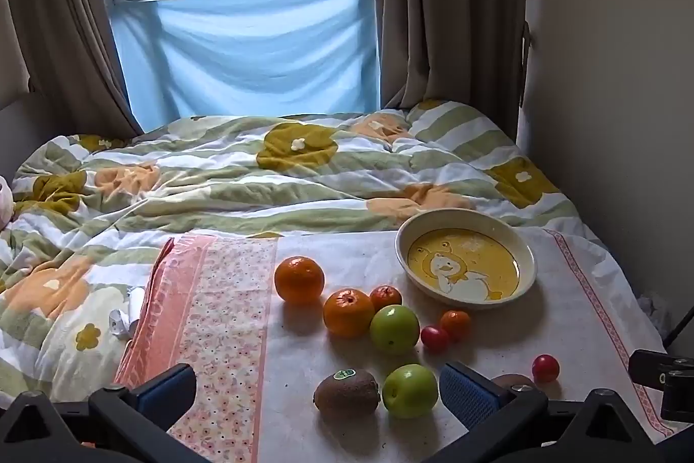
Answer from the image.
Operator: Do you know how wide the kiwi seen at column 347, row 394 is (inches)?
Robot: The width across the kiwi seen at column 347, row 394 works out to 2.5 in.
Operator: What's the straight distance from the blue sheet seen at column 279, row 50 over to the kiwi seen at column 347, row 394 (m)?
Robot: A straight line from the blue sheet seen at column 279, row 50 to the kiwi seen at column 347, row 394 would be 1.556 m long.
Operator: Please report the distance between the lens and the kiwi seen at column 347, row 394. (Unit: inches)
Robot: Measured from the camera, the kiwi seen at column 347, row 394 is 13.5 in away.
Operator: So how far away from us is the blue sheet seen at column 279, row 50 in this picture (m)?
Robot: From the viewpoint of this photo, the blue sheet seen at column 279, row 50 is 1.423 m away.
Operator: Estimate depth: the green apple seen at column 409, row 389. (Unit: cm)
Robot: The green apple seen at column 409, row 389 appears at a camera distance of 32.9 cm.
